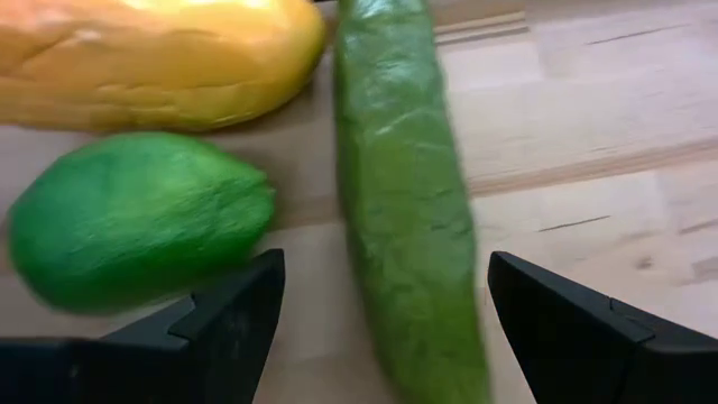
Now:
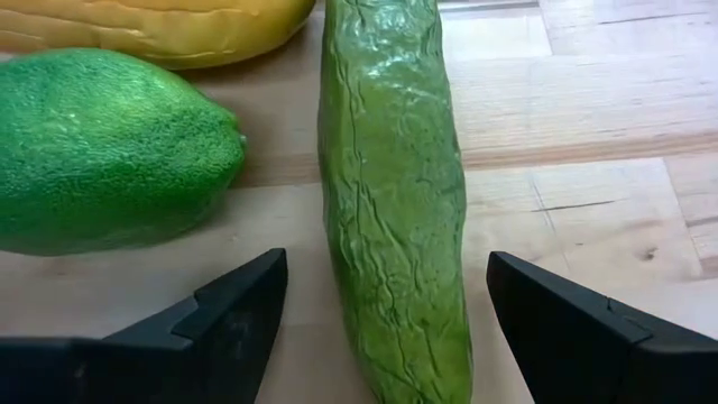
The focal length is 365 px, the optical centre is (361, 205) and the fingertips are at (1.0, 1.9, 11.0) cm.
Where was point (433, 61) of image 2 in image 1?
[438, 112]
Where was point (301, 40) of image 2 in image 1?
[310, 85]
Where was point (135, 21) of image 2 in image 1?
[167, 100]
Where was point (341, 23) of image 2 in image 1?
[352, 85]
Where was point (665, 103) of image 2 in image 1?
[654, 118]
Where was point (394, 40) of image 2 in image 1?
[401, 98]
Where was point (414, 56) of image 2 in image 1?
[421, 111]
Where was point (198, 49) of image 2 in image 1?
[223, 114]
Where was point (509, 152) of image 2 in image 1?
[511, 177]
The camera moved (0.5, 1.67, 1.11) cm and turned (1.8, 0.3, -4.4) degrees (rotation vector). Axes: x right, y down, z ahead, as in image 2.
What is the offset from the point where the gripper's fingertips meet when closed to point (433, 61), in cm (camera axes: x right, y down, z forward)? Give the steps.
In image 1: (438, 112)
Lens distortion: small
Corrected for the turn = (438, 112) rotated by (-1.8, -0.3, 4.4) degrees = (442, 130)
Parallax in y = 130 − 61 = 69 px
Pixels from centre = 130 − 205 = -75 px
Depth = (focal length × move down − pixels from centre × move ahead) ÷ parallax = (365 × 1.67 − (-75) × 1.11) ÷ 69 = (609.55 − (-83.25)) ÷ 69 = 692.8 ÷ 69 = 10.0 cm
Right of the camera = (x − centre x) × depth ÷ focal length = (433 − 361) × 10.0 ÷ 365 = 2.0 cm
Down from the camera = (y − centre y) × depth ÷ focal length = (61 − 205) × 10.0 ÷ 365 = -3.9 cm
From the fingertips = (right, down, depth) − fingertips = (2.0, -3.9, 10.0) − (1.0, 1.9, 11.0) = (1.0, -5.8, -1.0) cm
Between the fingers? no
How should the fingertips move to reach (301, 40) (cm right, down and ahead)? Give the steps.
In image 1: (310, 85)
Lens distortion: small
Corrected for the turn = (310, 85) rotated by (-1.8, -0.3, 4.4) degrees = (317, 94)
Parallax in y = 94 − 40 = 54 px
Pixels from centre = 94 − 205 = -111 px
Depth = (focal length × move down − pixels from centre × move ahead) ÷ parallax = (365 × 1.67 − (-111) × 1.11) ÷ 54 = (609.55 − (-123.21)) ÷ 54 = 732.76 ÷ 54 = 13.6 cm
Right of the camera = (x − centre x) × depth ÷ focal length = (301 − 361) × 13.6 ÷ 365 = -2.2 cm
Down from the camera = (y − centre y) × depth ÷ focal length = (40 − 205) × 13.6 ÷ 365 = -6.1 cm
From the fingertips = (right, down, depth) − fingertips = (-2.2, -6.1, 13.6) − (1.0, 1.9, 11.0) = (-3.2, -8.0, 2.6) cm
Between the fingers? no
